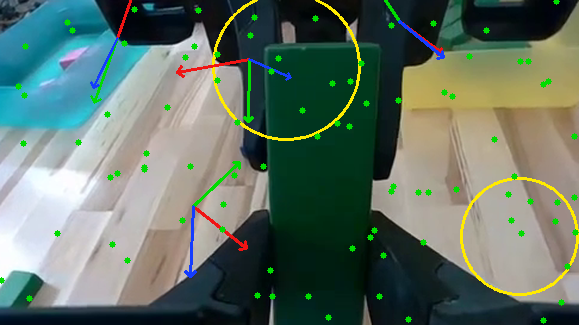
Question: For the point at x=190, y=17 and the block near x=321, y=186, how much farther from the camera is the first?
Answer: about 80 mm

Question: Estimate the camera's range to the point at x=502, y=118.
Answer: about 364 mm

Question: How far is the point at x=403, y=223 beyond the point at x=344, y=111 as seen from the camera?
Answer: about 214 mm

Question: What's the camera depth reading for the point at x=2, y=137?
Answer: about 470 mm

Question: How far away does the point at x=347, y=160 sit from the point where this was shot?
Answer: about 89 mm

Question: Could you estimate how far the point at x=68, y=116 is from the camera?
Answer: about 449 mm

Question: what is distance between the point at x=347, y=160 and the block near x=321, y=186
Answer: about 9 mm

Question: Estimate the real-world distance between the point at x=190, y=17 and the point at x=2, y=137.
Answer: about 434 mm

